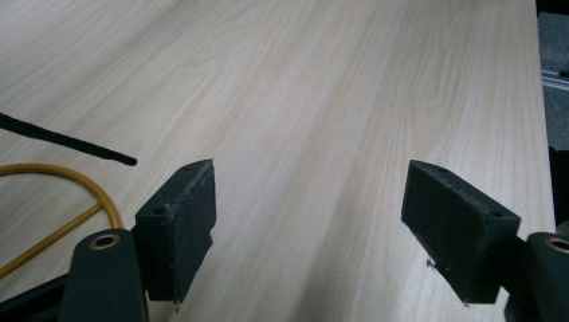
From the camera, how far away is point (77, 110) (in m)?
0.207

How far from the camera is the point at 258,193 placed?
0.165 metres

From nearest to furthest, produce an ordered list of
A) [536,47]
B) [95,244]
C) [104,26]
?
1. [95,244]
2. [536,47]
3. [104,26]

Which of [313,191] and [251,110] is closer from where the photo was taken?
[313,191]

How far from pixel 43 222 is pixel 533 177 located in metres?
0.276

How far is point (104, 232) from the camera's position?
0.227 feet

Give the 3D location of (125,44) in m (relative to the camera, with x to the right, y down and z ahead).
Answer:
(-0.136, -0.099, 0.247)

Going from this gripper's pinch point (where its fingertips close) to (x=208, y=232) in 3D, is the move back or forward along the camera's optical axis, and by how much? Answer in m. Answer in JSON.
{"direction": "back", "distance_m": 0.020}

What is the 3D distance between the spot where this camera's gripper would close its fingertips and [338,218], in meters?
0.051

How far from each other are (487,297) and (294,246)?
0.290ft

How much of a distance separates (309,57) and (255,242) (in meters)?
0.152

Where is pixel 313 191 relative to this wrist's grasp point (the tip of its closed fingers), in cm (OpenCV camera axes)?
(0.7, 0.9, 5.1)

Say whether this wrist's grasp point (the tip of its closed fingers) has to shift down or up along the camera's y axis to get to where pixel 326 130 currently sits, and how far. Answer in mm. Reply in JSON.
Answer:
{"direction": "up", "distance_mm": 27}

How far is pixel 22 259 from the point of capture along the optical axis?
14.7 cm

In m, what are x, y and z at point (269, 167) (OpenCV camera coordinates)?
(-0.009, 0.003, 0.175)

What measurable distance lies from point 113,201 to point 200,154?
0.181 ft

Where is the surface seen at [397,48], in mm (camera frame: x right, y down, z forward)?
(91, -90, 232)

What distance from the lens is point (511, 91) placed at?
0.662 feet

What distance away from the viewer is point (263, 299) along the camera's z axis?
135 millimetres

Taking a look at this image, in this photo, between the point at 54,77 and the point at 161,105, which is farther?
the point at 54,77

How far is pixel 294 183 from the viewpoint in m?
0.168

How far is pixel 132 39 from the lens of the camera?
252 mm

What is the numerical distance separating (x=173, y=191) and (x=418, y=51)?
224 millimetres

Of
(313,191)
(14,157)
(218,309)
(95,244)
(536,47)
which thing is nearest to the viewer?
(95,244)

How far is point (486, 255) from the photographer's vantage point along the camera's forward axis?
0.070 metres

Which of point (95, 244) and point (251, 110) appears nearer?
point (95, 244)

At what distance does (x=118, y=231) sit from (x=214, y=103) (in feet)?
0.484
